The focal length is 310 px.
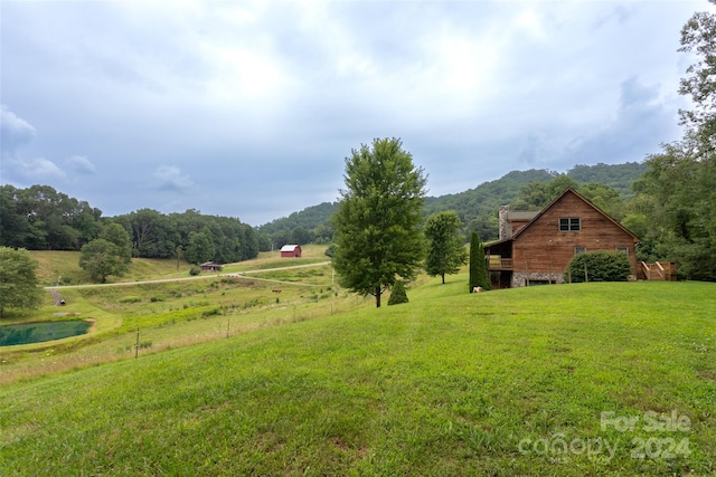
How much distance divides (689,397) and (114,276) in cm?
7854

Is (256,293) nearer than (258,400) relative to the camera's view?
No

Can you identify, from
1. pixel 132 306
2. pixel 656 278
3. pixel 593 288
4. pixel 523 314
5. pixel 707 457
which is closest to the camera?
pixel 707 457

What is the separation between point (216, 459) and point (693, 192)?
3135cm

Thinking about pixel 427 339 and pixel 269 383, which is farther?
pixel 427 339

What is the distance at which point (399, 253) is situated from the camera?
17.1 meters

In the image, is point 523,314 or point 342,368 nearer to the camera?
point 342,368

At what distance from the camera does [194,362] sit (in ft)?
22.9

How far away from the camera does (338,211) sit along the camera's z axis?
58.5 feet

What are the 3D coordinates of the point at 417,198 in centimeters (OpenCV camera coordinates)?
(336, -226, 1750)

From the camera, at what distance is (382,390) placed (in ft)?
16.1

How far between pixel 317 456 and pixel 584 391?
3.92 metres

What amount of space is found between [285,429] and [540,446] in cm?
302

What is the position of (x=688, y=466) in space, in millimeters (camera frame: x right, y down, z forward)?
(3371, 2327, 3184)

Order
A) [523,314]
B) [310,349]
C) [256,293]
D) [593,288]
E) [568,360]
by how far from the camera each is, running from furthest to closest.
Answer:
[256,293]
[593,288]
[523,314]
[310,349]
[568,360]

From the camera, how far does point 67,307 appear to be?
39.4 metres

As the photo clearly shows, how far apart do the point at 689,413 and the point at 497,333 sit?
3.68 metres

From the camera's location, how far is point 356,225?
56.0 ft

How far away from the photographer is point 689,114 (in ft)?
58.4

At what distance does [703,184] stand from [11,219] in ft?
344

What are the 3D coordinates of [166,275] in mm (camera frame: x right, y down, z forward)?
(-44175, 8500, 71875)

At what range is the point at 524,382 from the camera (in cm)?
487

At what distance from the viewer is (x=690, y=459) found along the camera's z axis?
3238 mm
